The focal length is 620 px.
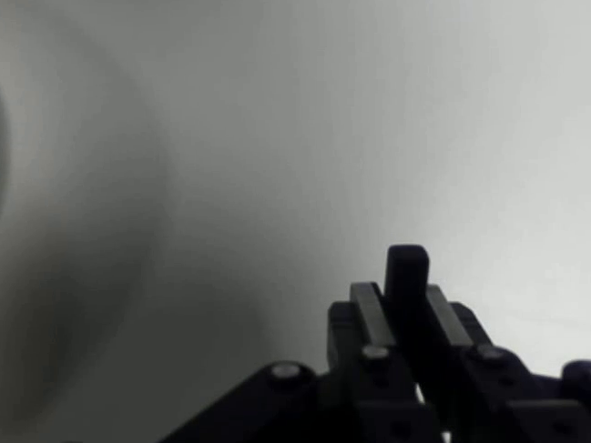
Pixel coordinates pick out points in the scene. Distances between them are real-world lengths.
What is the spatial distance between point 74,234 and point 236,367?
9.4cm

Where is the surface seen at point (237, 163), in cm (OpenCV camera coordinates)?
(-2.7, -2.6, 28.6)

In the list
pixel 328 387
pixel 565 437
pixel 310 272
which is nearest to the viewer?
pixel 565 437

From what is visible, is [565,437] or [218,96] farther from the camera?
[218,96]

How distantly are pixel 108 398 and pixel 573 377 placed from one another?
0.207 metres

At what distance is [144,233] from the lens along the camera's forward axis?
279mm

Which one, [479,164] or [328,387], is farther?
[479,164]

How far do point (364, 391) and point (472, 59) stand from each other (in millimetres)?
226

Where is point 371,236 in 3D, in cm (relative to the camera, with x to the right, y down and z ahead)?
(3.5, 0.7, 28.4)

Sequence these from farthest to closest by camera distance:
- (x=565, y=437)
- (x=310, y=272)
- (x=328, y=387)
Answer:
(x=310, y=272), (x=328, y=387), (x=565, y=437)

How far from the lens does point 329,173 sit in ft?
0.942

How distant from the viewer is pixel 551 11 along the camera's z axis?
0.991 ft

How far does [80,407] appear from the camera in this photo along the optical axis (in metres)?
0.268

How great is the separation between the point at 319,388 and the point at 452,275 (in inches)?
6.90

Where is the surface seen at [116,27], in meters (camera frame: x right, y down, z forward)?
(-0.083, -0.089, 0.291)

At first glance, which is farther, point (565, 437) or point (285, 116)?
point (285, 116)

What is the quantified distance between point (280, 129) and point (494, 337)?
5.35 inches

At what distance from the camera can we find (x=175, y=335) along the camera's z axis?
27.4cm

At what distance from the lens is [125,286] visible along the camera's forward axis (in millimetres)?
276

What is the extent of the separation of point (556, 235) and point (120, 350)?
204mm

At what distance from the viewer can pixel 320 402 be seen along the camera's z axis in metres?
0.120

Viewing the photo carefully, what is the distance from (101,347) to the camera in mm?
272

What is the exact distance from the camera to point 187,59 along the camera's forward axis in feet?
0.954
